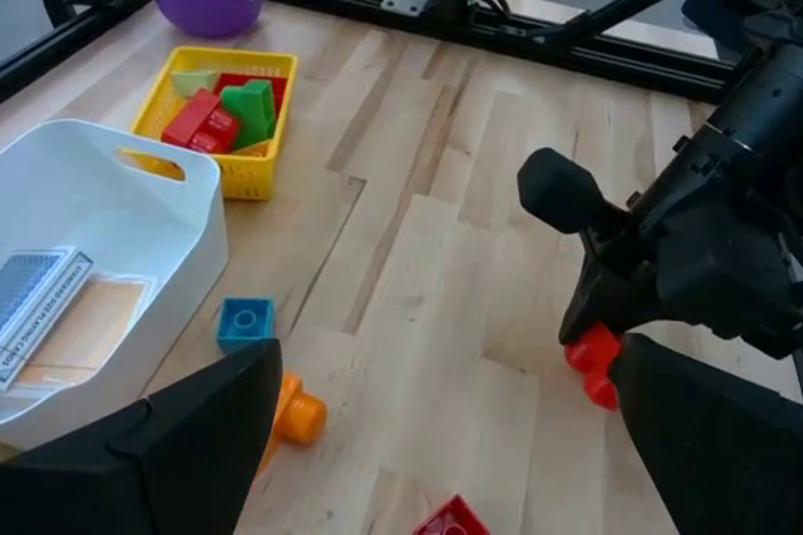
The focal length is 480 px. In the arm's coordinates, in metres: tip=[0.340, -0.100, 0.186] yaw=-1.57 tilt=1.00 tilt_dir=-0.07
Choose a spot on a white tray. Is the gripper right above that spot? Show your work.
White tray: at (52, 195)
Spot straight below the gripper: (383, 523)
Offset right in the image ~ -0.247 m
Offset up in the image ~ 0.202 m
Image right, in the arm's axes = (cos(yaw), sin(yaw)) = (cos(-1.57), sin(-1.57)) = (0.001, -1.000)
Image up, in the arm's axes = (-sin(yaw), cos(yaw)) = (1.000, 0.001)
Move = offset right * image right + offset up * image up = -0.247 * (0.001, -1.000) + 0.202 * (1.000, 0.001) = (0.202, 0.247) m
New position = tip + move = (0.340, -0.100) + (0.202, 0.247) = (0.542, 0.147) m
Distance to move = sqrt(0.202**2 + 0.247**2) = 0.319 m
Lined up (within 0.02 m)? 0.319 >= 0.02, so no
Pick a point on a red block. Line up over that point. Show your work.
Red block: at (201, 131)
Spot straight below the gripper: (383, 523)
Offset right in the image ~ -0.151 m
Offset up in the image ~ 0.259 m
Image right, in the arm's axes = (cos(yaw), sin(yaw)) = (cos(-1.57), sin(-1.57)) = (0.001, -1.000)
Image up, in the arm's axes = (-sin(yaw), cos(yaw)) = (1.000, 0.001)
Move = offset right * image right + offset up * image up = -0.151 * (0.001, -1.000) + 0.259 * (1.000, 0.001) = (0.259, 0.151) m
New position = tip + move = (0.340, -0.100) + (0.259, 0.151) = (0.599, 0.051) m
Distance to move = sqrt(0.259**2 + 0.151**2) = 0.300 m
Lined up to begin with (within 0.02 m)? 0.300 >= 0.02, so no
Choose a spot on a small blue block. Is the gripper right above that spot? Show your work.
Small blue block: at (244, 327)
Spot straight below the gripper: (383, 523)
Offset right in the image ~ -0.094 m
Offset up in the image ~ 0.108 m
Image right, in the arm's axes = (cos(yaw), sin(yaw)) = (cos(-1.57), sin(-1.57)) = (0.001, -1.000)
Image up, in the arm's axes = (-sin(yaw), cos(yaw)) = (1.000, 0.001)
Move = offset right * image right + offset up * image up = -0.094 * (0.001, -1.000) + 0.108 * (1.000, 0.001) = (0.108, 0.094) m
New position = tip + move = (0.340, -0.100) + (0.108, 0.094) = (0.448, -0.006) m
Distance to move = sqrt(0.108**2 + 0.094**2) = 0.143 m
Lined up (within 0.02 m)? 0.143 >= 0.02, so no
